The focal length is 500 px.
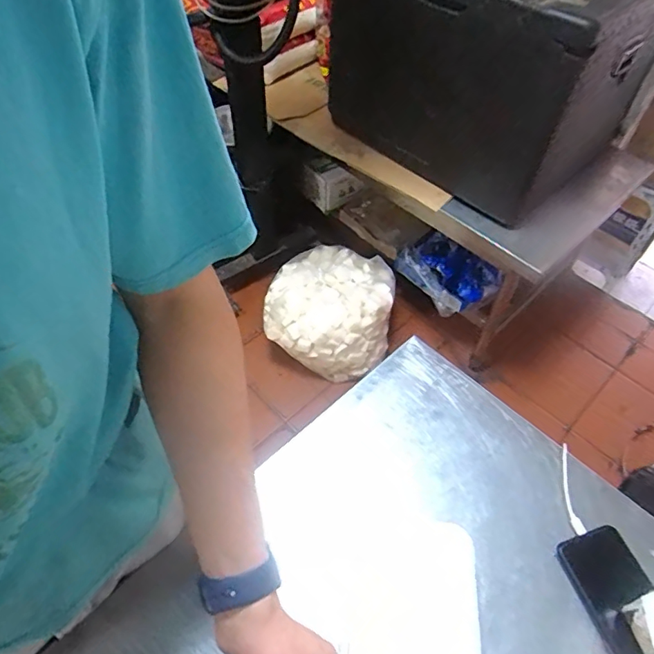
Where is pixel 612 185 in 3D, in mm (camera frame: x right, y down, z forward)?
(819, -407, 1420)

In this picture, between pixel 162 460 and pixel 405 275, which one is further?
pixel 405 275

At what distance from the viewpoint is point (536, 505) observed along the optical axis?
1.877 feet

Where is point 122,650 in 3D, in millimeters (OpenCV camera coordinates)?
(-194, 307, 489)

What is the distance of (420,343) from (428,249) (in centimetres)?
93.0

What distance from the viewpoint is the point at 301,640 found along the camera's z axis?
39.2cm

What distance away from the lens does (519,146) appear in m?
1.189

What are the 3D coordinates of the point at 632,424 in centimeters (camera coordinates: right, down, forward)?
(97.7, 30.7, 160.7)

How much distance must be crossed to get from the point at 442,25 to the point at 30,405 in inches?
47.23

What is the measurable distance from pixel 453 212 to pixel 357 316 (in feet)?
1.340

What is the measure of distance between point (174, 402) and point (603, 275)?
2.117 metres

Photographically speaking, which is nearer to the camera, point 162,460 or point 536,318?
point 162,460

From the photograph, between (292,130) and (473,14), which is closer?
(473,14)

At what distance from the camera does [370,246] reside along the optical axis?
71.04 inches

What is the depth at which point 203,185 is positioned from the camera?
30.5cm

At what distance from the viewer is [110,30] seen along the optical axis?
8.34 inches

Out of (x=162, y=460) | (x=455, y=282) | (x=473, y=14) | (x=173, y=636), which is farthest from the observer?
(x=455, y=282)

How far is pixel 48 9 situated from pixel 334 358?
1324 millimetres

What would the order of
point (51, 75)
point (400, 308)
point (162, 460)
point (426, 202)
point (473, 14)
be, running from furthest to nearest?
point (400, 308) > point (426, 202) > point (473, 14) > point (162, 460) > point (51, 75)

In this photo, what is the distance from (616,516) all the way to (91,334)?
0.569 meters

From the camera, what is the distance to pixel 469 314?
159.8 cm

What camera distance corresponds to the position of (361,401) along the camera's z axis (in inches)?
25.69

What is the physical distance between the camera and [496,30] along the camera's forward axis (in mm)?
1037
